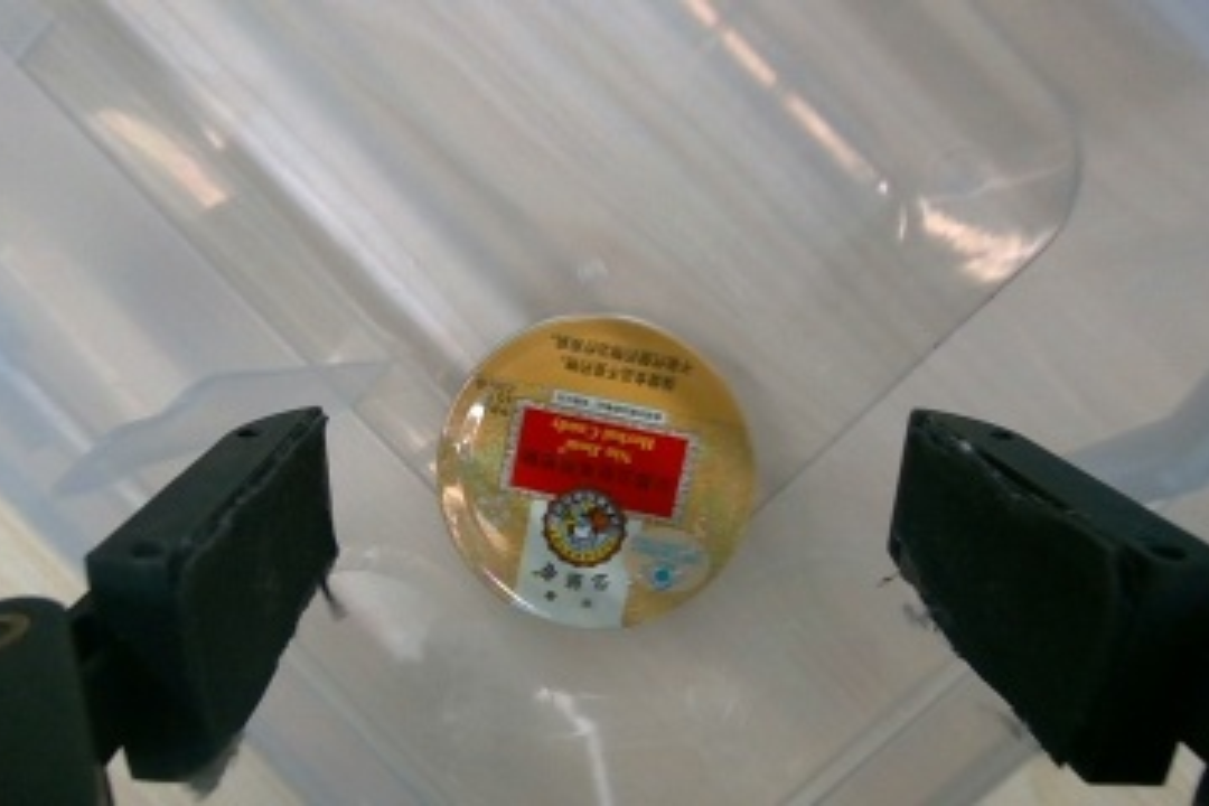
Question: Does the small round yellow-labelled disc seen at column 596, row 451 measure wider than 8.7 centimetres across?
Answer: no

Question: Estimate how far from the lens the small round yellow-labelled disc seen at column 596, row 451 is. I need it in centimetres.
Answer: 15.3 centimetres

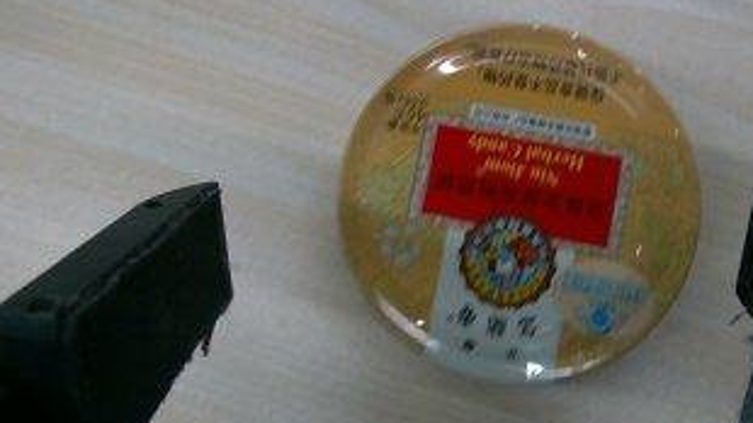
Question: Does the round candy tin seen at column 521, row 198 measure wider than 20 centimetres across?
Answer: no

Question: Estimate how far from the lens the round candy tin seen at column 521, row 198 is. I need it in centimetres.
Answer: 10.1 centimetres

